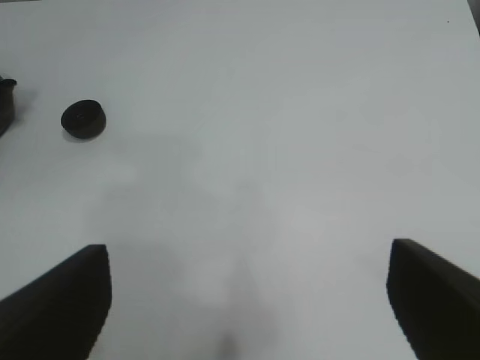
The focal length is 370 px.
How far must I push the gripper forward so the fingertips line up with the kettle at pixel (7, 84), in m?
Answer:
about 0.327 metres
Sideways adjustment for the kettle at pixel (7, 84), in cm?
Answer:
left 24.9 centimetres
